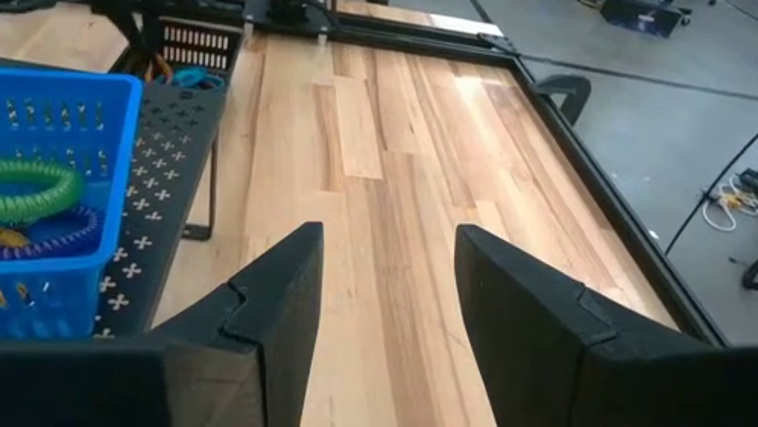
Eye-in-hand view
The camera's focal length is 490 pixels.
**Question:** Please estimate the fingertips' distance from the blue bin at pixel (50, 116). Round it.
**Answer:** 0.19 m

